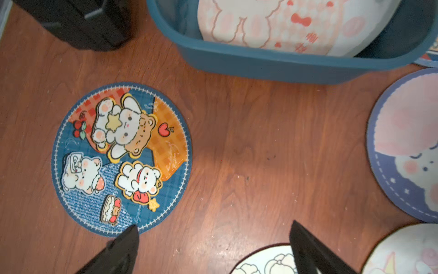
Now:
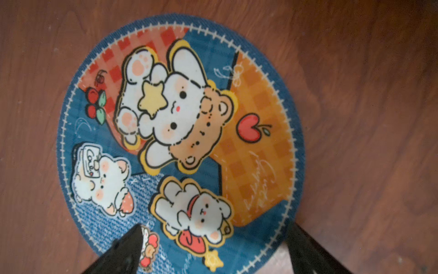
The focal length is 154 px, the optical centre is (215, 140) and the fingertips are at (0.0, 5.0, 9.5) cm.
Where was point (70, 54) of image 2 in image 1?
[61, 104]
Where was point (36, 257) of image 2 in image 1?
[28, 246]
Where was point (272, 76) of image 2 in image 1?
[171, 105]
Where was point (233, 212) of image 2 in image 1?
[161, 173]
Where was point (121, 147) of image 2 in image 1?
[95, 151]
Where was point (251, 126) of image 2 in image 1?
[164, 129]
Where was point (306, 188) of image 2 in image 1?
[193, 153]
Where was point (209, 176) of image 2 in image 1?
[147, 157]
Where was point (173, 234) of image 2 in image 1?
[129, 195]
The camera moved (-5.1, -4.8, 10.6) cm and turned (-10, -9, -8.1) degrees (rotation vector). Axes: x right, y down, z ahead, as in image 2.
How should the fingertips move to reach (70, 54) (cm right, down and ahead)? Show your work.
In image 1: (61, 104)
Lens distortion: small
Without the rotation = (61, 104) rotated by (10, 9, 8.1) degrees = (103, 62)
Disparity in x = 103 - 70 = 33 px
Pixels from centre = 103 - 215 = -112 px
Depth = (focal length * move right - pixels from centre * move ahead) / disparity = (154 * (-5.1) - (-112) * 10.6) / 33 = (-785.4 - (-1187.2)) / 33 = 401.8 / 33 = 12.2 cm
Right of the camera ≈ -11.6 cm
Down from the camera ≈ -6.4 cm
From the fingertips = (right, down, depth) - fingertips = (-11.6, -6.4, 12.2) - (0.0, 5.0, 9.5) = (-11.6, -11.4, 2.7) cm
Would the fingertips close on that exact spot? no
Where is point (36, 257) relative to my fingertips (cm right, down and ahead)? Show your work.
In image 1: (28, 246)
Lens distortion: small
Without the rotation = (28, 246) rotated by (10, 9, 8.1) degrees = (81, 179)
Disparity in y = 179 - 257 = -78 px
Pixels from centre = 179 - 140 = 39 px
Depth = (focal length * move down - pixels from centre * move ahead) / disparity = (154 * (-4.8) - 39 * 10.6) / (-78) = (-739.2 - 413.4) / (-78) = -1152.6 / (-78) = 14.8 cm
Right of the camera ≈ -17.4 cm
Down from the camera ≈ 10.7 cm
From the fingertips = (right, down, depth) - fingertips = (-17.4, 10.7, 14.8) - (0.0, 5.0, 9.5) = (-17.4, 5.7, 5.3) cm
Would the fingertips close on that exact spot? no
